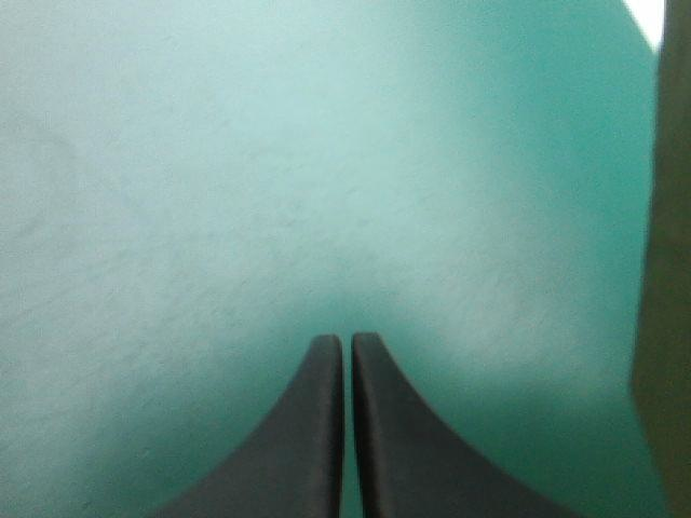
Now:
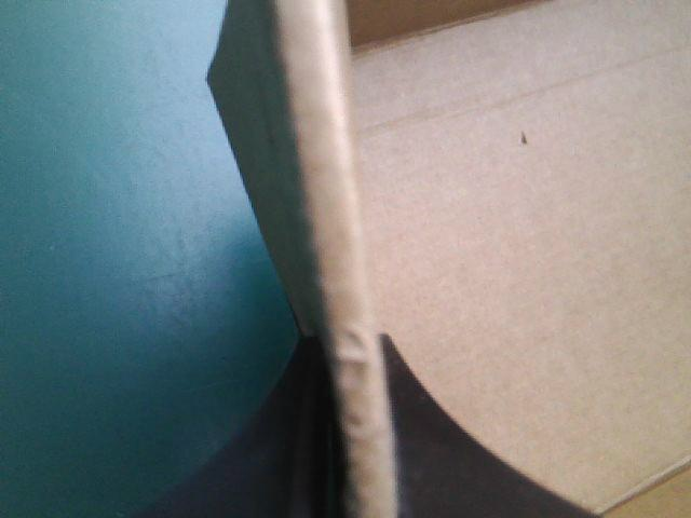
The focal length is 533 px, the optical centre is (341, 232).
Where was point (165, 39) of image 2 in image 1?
[164, 66]
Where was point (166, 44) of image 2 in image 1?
[165, 70]
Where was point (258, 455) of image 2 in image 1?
on the gripper
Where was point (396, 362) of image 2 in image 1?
on the gripper
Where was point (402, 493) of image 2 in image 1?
on the gripper
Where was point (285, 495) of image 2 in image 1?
on the gripper
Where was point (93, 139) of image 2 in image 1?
[119, 135]
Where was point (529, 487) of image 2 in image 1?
on the gripper
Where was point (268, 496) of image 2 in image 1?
on the gripper
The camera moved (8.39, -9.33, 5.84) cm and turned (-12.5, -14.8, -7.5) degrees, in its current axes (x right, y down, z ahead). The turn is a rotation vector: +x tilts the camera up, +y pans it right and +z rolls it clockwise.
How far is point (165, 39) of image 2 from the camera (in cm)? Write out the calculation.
Match in image 1: (164, 66)
Lens distortion: small
With the camera's turn undone = (164, 66) rotated by (12.5, 14.8, 7.5) degrees = (330, -76)
Parallax in x = 330 - 165 = 165 px
Pixels from centre = 330 - 341 = -11 px
Depth = (focal length · move right - pixels from centre · move ahead) / parallax = (533 · 8.39 - (-11) · 5.84) / 165 = (4471.87 - (-64.24)) / 165 = 4536.11 / 165 = 27.5 cm
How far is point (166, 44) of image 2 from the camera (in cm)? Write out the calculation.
Match in image 1: (165, 70)
Lens distortion: small
With the camera's turn undone = (165, 70) rotated by (12.5, 14.8, 7.5) degrees = (330, -72)
Parallax in x = 330 - 166 = 164 px
Pixels from centre = 330 - 341 = -11 px
Depth = (focal length · move right - pixels from centre · move ahead) / parallax = (533 · 8.39 - (-11) · 5.84) / 164 = (4471.87 - (-64.24)) / 164 = 4536.11 / 164 = 27.7 cm
